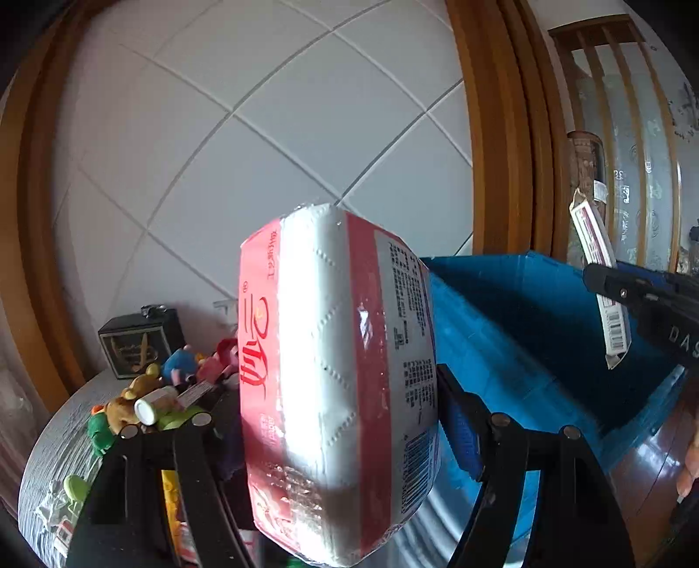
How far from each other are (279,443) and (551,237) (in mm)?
1101

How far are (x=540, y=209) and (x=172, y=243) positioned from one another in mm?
1206

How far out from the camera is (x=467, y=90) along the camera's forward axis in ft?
2.023

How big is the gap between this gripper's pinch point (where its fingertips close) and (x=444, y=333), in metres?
0.251

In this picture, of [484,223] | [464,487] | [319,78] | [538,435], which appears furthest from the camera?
[484,223]

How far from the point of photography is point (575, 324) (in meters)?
0.441

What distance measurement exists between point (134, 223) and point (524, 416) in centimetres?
94.5

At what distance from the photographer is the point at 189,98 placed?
1.697 feet

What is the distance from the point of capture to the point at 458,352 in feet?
0.985

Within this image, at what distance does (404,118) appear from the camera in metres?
0.684

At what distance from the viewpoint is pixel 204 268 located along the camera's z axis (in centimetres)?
70.0

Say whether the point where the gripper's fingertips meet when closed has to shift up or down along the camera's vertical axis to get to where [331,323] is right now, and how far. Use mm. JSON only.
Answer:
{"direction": "up", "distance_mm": 28}

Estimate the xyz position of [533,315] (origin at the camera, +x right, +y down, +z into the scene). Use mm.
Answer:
(498, 51, 598)

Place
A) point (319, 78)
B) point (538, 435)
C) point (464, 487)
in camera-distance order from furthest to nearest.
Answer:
point (319, 78) > point (464, 487) > point (538, 435)

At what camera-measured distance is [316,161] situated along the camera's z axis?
68.0cm

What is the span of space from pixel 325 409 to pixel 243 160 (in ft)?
2.465

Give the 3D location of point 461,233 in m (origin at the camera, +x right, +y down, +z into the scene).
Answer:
(0.392, -0.214, 0.852)

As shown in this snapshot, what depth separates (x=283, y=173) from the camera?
2.202 feet

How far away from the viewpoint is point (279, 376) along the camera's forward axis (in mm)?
69

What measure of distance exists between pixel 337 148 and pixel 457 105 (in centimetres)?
46.8

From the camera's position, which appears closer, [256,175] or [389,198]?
[256,175]

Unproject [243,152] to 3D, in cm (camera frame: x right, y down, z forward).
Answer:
(-28.9, -39.6, 62.3)

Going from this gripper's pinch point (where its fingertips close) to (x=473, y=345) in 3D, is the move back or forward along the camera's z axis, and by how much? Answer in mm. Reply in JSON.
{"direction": "forward", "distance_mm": 134}

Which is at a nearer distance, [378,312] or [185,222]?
[378,312]

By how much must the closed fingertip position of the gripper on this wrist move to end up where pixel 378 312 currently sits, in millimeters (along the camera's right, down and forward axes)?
(9, -30, -54)

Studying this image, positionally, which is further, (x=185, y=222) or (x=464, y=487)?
(x=185, y=222)

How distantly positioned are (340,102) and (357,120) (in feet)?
0.249
